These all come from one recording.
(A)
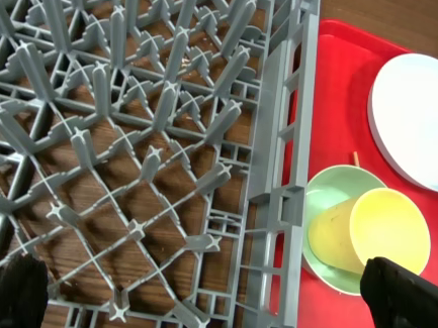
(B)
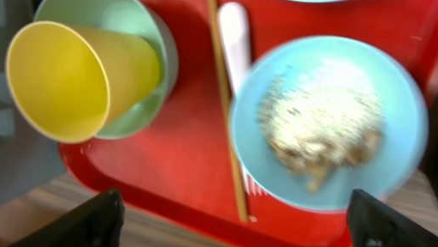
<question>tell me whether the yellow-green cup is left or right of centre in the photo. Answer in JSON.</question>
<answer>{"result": "left"}</answer>
